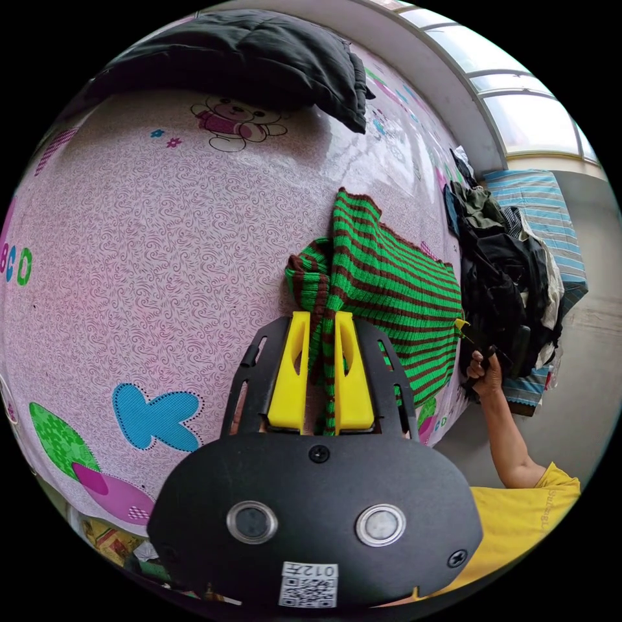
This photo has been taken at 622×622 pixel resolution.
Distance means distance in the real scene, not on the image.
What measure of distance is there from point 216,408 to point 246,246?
0.17 metres

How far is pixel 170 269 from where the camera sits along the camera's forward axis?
13.4 cm

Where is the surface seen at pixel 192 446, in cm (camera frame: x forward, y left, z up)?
(14.6, 13.8, -14.9)

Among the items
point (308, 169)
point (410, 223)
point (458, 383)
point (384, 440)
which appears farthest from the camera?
point (458, 383)

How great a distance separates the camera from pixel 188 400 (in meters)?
0.15

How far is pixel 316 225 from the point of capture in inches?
8.27

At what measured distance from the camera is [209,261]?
152 mm

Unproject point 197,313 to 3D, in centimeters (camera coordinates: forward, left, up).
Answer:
(15.1, 10.8, 0.2)

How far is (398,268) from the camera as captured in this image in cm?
22.0

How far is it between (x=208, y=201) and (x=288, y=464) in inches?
8.29

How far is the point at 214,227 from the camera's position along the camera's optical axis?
0.493 ft

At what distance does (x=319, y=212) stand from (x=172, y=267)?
0.588ft

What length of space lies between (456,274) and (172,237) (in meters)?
0.73

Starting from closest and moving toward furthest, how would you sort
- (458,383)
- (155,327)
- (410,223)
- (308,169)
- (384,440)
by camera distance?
(384,440) → (155,327) → (308,169) → (410,223) → (458,383)

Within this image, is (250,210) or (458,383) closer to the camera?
(250,210)

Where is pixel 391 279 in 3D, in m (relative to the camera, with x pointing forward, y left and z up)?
(0.205, -0.094, 0.043)

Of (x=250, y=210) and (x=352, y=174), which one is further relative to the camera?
(x=352, y=174)

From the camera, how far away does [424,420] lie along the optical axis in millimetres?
447

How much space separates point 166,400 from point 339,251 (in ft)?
0.79

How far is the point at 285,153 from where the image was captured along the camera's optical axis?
177 mm

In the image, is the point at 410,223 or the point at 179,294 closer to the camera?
the point at 179,294

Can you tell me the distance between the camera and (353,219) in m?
0.22

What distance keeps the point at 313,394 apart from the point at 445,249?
543 mm
